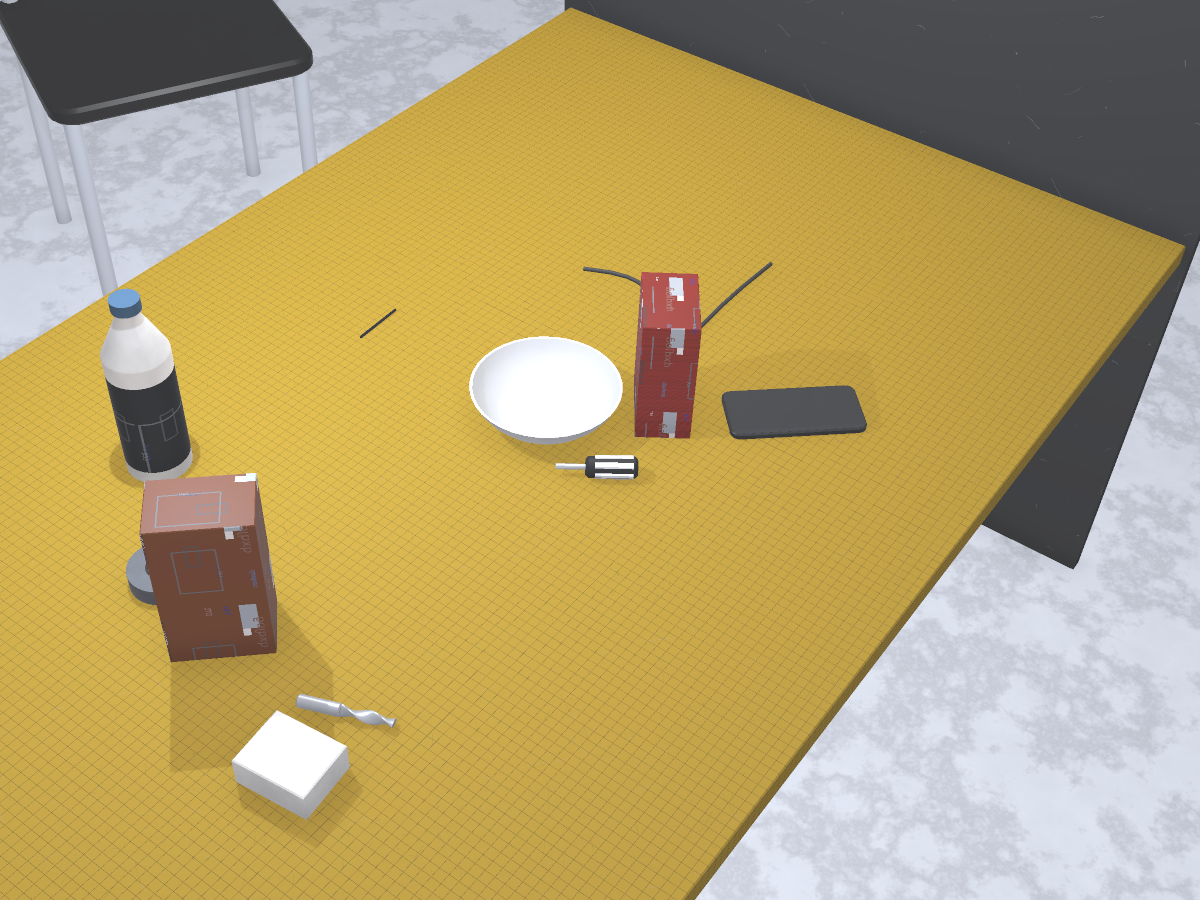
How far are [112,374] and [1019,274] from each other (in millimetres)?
1095

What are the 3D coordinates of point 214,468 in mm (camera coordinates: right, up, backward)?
(-406, -19, -1614)

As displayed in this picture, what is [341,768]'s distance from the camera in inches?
52.57

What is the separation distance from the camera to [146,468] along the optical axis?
158.1 centimetres

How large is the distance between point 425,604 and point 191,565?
24.5cm

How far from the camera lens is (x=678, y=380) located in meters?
1.616

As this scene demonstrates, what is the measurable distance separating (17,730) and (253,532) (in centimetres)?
28.7

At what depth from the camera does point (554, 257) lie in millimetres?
1905

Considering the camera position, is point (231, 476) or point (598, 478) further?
point (598, 478)

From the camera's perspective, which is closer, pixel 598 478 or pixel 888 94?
pixel 598 478

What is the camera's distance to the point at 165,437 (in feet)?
5.117

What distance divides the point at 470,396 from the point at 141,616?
0.441 metres

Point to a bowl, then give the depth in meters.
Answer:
(545, 389), 1.719 meters

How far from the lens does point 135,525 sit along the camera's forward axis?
1.551 m

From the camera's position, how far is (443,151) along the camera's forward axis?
206.7cm

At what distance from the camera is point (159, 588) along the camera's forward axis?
1356 millimetres

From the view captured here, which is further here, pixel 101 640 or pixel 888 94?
pixel 888 94

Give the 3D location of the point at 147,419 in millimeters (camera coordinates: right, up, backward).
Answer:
(-453, 31, -1534)
